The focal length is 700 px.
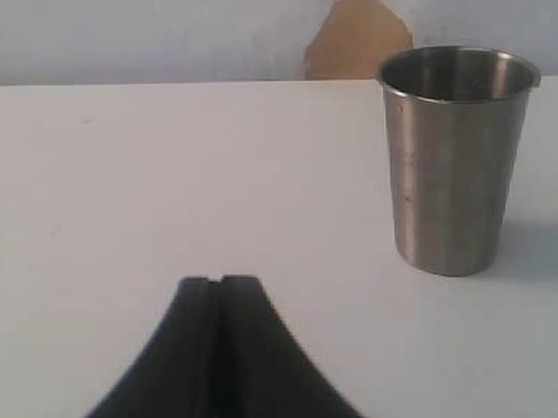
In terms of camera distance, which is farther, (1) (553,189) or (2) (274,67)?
(2) (274,67)

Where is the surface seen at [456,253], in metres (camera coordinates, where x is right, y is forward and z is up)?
(0.106, 0.443, -0.026)

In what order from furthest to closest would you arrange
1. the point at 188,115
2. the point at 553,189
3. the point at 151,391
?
the point at 188,115 > the point at 553,189 > the point at 151,391

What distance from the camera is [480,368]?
0.385 meters

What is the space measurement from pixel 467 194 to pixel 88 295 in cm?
23.4

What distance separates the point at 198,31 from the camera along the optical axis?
737 mm

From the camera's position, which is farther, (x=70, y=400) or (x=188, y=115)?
(x=188, y=115)

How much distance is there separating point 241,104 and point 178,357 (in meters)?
0.606

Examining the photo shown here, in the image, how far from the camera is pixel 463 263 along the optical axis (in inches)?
17.63

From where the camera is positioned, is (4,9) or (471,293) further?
(4,9)

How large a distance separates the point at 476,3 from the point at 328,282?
0.408 metres

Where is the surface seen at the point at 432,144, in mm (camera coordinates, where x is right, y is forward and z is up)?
(84, 397, 36)

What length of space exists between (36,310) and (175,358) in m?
0.364

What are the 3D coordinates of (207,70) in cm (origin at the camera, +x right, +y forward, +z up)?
(-7.9, 76.2, 15.3)

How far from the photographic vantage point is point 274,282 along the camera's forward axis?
0.446 metres

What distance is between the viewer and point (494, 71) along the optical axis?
0.437 meters

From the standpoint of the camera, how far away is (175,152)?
59.7 cm

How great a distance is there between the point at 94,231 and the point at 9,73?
0.366m

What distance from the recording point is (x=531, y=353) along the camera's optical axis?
1.294ft

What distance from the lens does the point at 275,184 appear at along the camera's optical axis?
54.9 centimetres

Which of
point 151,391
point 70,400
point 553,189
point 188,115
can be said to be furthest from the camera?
point 188,115

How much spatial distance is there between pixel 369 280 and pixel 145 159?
0.235m

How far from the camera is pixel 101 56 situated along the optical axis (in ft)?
2.471
